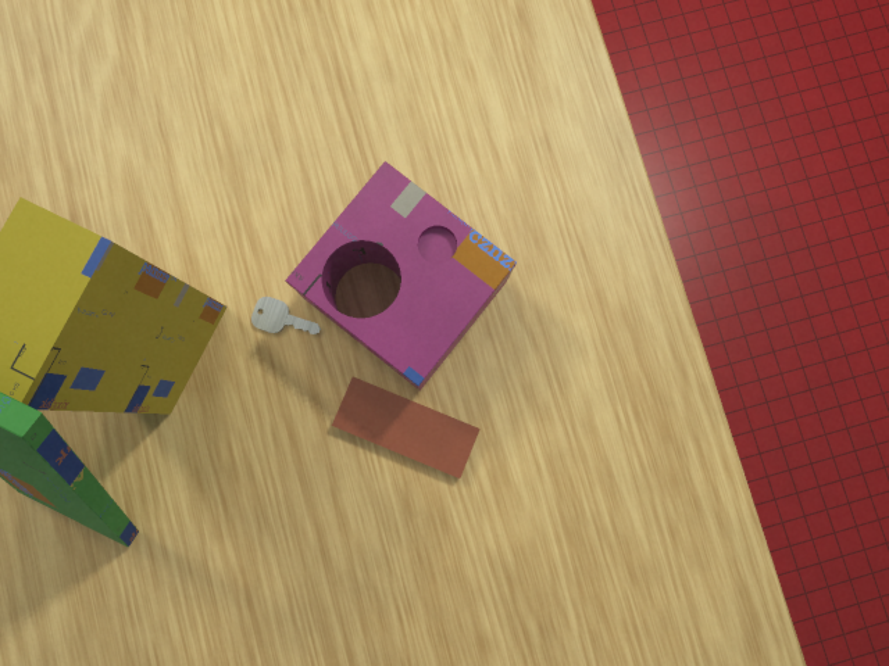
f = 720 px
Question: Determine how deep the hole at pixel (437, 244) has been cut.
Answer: 0.6 cm.

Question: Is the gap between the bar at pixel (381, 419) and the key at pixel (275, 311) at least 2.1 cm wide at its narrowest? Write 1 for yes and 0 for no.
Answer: 1

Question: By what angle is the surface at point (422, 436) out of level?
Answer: 0 deg.

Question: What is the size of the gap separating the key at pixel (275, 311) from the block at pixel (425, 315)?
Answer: 0.7 cm.

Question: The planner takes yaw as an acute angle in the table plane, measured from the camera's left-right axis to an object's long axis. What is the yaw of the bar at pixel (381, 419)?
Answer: 22 deg.

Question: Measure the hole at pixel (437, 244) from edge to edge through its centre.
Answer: 2.3 cm.

